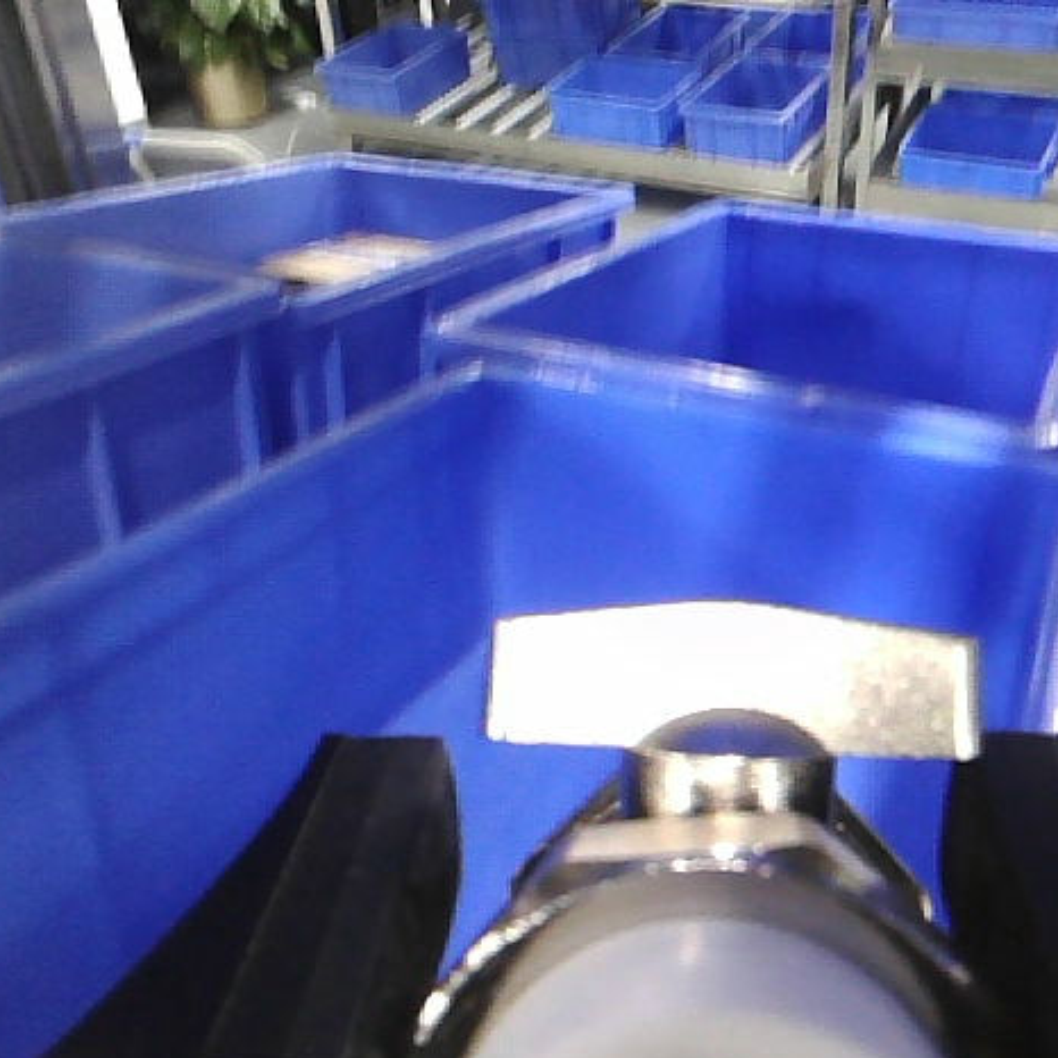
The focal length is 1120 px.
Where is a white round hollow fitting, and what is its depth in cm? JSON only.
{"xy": [675, 1004], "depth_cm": 8.7}
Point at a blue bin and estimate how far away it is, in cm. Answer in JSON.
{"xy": [966, 328], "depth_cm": 95.7}
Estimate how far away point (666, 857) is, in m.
0.099
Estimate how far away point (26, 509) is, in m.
0.531
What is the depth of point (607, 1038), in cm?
8.4
